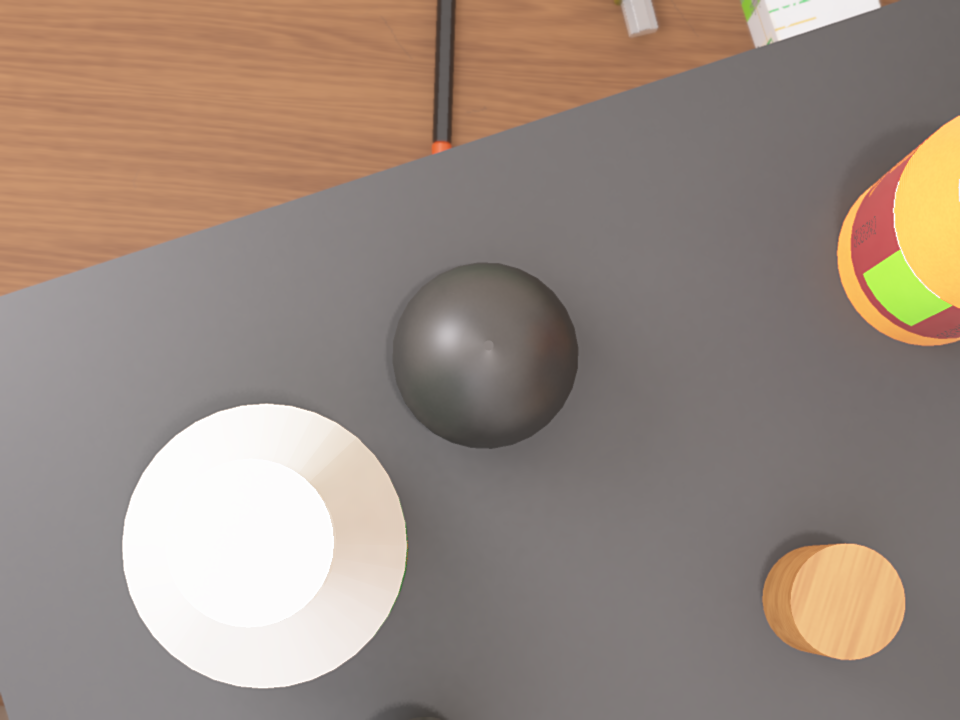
<question>how far away is the ball at pixel (x=485, y=355) from the cylinder at pixel (x=834, y=600)
In inches, please. Use a full sentence.</question>
<answer>The actual distance between the cylinder at pixel (x=834, y=600) and the ball at pixel (x=485, y=355) is close to 3.7in.</answer>
<question>I want to know how far the ball at pixel (x=485, y=355) is from the camera. In inches, please. Use a full sentence.</question>
<answer>Along the camera's viewing axis, the ball at pixel (x=485, y=355) is 17.5in out.</answer>
<question>closer one? the spot at (x=435, y=51) / the spot at (x=645, y=493)
Use a full sentence.</question>
<answer>For the spot at (x=435, y=51) versus the spot at (x=645, y=493), closer to the camera is the spot at (x=645, y=493).</answer>
<question>Give me the range from the camera to the bottle at pixel (x=265, y=546). In inches, please. Use a full sentence.</question>
<answer>The distance between the lens and the bottle at pixel (x=265, y=546) is 14.3in.</answer>
<question>Next: depth of the spot at (x=770, y=39) minus depth of the cylinder at pixel (x=834, y=600). In inches, please. Use a full sentence.</question>
<answer>In this image, the spot at (x=770, y=39) is behind the cylinder at pixel (x=834, y=600) by roughly 15.1in.</answer>
<question>Say which is more distant from the camera: the spot at (x=6, y=216) or the spot at (x=100, y=719). Use a full sentence.</question>
<answer>As for the spot at (x=6, y=216) and the spot at (x=100, y=719), the farther away is the spot at (x=6, y=216).</answer>
<question>Let me know the depth of the spot at (x=653, y=516). In inches, please. Use a full sentence.</question>
<answer>Seen from the camera, the spot at (x=653, y=516) lies at a depth of 19.1in.</answer>
<question>Roughly how far is the bottle at pixel (x=265, y=546) from the spot at (x=653, y=516) in the actual scene? In inches, please. Reply in plain English.</question>
<answer>Straight-line distance, the bottle at pixel (x=265, y=546) to the spot at (x=653, y=516): 5.8in.</answer>
